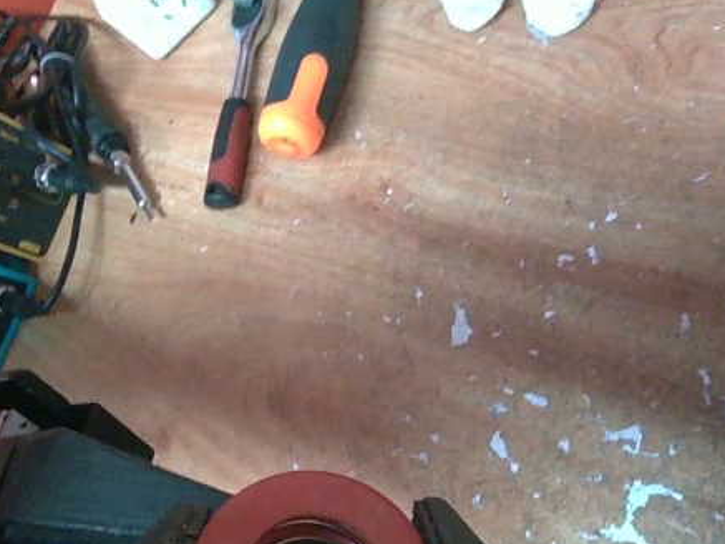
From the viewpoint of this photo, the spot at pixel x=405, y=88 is 33.3 centimetres away.
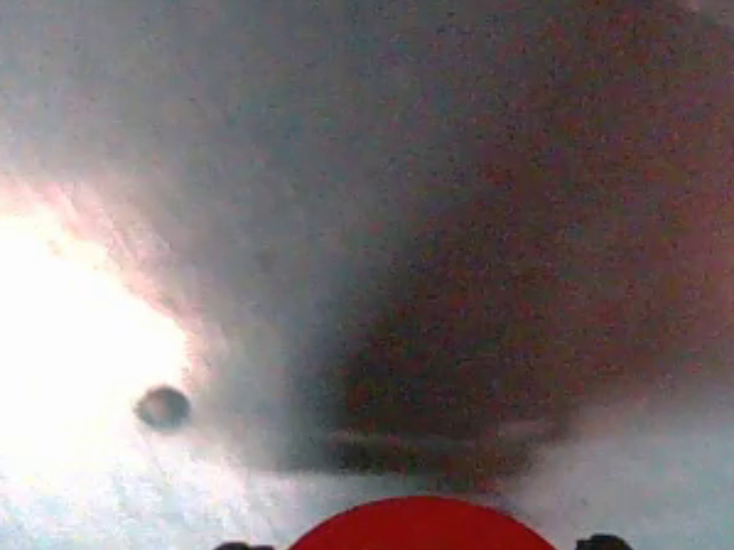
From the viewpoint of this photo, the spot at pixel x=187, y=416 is 10.8 centimetres away.
